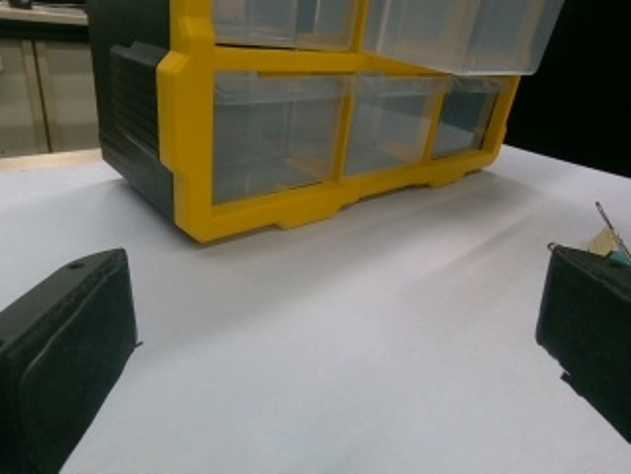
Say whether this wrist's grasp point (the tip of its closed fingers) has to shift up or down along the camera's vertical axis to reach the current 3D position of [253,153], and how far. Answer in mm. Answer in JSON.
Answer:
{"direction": "up", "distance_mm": 63}

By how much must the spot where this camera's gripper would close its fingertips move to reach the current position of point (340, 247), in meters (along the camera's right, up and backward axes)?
(0.014, 0.000, -0.188)

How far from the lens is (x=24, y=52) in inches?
49.35

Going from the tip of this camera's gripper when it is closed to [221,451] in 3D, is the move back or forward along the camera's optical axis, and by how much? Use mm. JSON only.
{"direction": "forward", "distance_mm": 38}

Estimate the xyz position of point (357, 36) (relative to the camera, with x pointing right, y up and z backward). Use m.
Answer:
(0.028, 0.136, -0.291)

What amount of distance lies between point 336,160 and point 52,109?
1.408m

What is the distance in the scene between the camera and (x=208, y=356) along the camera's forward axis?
0.631 ft

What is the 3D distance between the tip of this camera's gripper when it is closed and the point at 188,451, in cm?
9.2

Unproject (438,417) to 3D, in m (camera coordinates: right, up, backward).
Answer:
(0.051, -0.075, -0.180)

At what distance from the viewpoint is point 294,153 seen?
0.307 metres

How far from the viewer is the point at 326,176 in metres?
0.339

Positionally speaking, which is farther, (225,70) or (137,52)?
(137,52)

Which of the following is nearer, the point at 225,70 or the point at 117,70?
the point at 225,70

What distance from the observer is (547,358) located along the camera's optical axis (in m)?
0.223

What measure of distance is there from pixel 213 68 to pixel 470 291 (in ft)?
0.659

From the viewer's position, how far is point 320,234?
1.040 feet

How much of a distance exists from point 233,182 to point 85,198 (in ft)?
0.424

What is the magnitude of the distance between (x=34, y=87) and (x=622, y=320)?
5.348 ft

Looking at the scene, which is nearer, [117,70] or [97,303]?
[97,303]

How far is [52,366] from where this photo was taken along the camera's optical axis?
6.2cm

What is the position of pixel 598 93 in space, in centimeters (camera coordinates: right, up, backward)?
(56.1, 28.5, -87.8)

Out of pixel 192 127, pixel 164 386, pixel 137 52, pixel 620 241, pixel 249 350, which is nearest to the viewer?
pixel 164 386

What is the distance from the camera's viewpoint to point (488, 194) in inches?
17.33

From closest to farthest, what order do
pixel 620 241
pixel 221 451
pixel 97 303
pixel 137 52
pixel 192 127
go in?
pixel 97 303, pixel 221 451, pixel 192 127, pixel 137 52, pixel 620 241

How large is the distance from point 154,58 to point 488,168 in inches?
16.11

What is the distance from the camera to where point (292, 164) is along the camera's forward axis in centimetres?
31.1

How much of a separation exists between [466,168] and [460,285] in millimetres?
224
